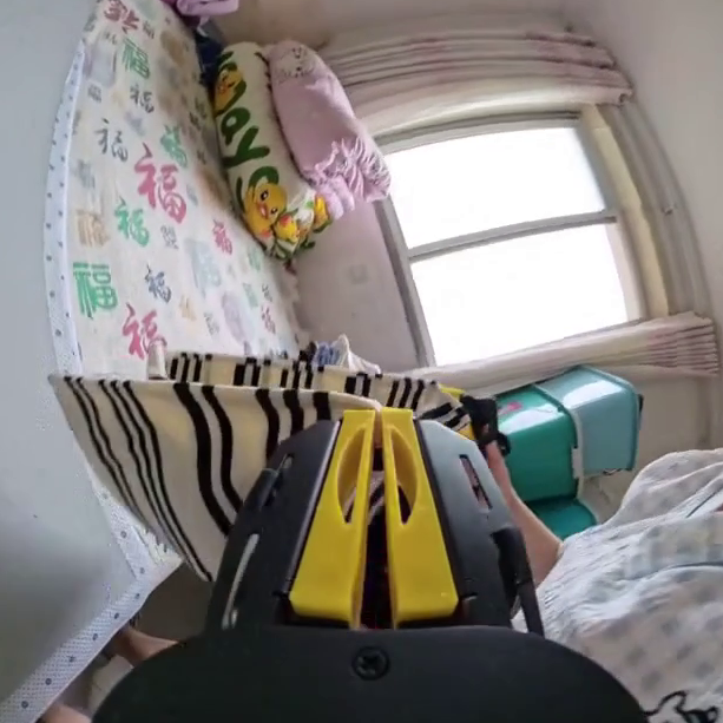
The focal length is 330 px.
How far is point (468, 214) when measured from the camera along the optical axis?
170.8 centimetres

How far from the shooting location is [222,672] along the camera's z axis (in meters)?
0.037

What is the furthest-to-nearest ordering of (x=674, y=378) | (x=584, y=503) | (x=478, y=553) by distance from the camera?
(x=674, y=378) > (x=584, y=503) > (x=478, y=553)

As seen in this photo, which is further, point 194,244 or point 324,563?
point 194,244

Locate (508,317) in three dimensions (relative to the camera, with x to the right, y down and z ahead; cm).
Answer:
(79.6, -25.2, 169.6)

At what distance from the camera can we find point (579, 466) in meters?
0.903

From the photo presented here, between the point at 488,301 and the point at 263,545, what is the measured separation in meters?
1.823

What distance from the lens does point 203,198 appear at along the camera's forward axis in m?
0.867

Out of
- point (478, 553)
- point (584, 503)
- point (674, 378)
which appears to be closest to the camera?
point (478, 553)

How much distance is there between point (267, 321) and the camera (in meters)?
1.142

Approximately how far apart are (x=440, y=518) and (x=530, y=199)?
2.092 m

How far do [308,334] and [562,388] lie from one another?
1.151 metres

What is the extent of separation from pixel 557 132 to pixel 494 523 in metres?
2.447

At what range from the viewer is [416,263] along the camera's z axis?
1741mm

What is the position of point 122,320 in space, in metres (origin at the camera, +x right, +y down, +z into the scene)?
(-0.400, -0.080, 0.475)

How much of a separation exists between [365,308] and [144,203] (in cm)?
110.8

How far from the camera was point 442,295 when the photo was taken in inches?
68.25

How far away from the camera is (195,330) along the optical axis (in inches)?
26.90

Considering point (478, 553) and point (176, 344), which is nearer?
point (478, 553)

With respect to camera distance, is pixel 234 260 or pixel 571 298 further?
pixel 571 298

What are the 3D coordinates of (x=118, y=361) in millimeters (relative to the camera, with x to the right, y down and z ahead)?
(-385, -11, 448)

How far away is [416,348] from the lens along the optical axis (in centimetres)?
160.7

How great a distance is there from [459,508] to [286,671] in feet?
0.181
